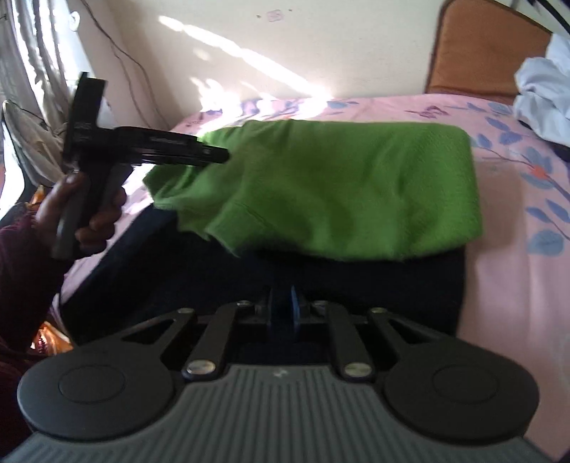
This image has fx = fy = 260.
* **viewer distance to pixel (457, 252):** 16.3 centimetres.
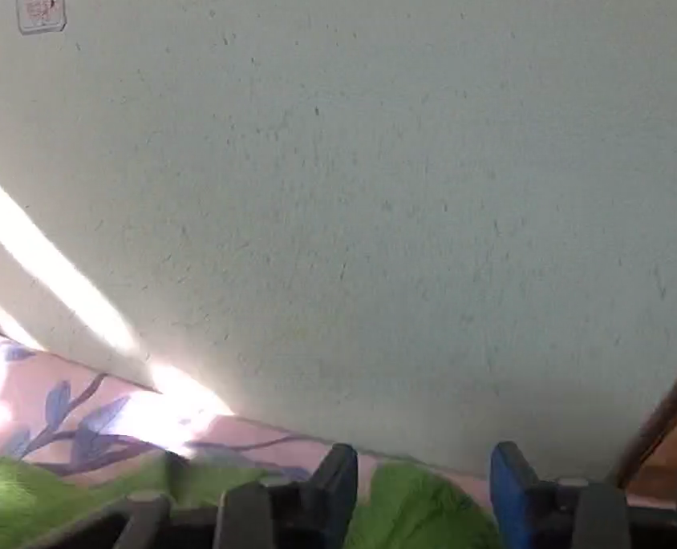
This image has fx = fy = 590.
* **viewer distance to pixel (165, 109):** 24.1 centimetres.
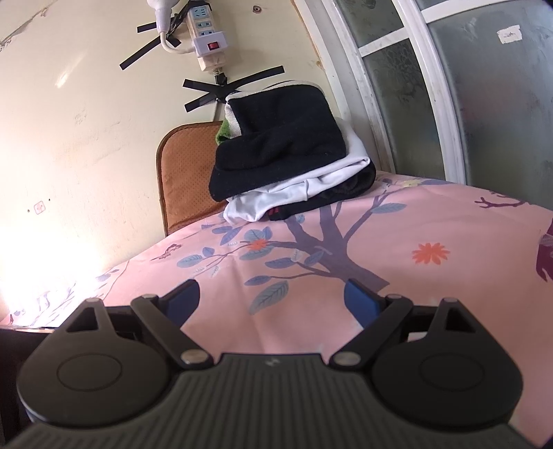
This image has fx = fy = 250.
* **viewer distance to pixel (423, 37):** 25.6 centimetres.
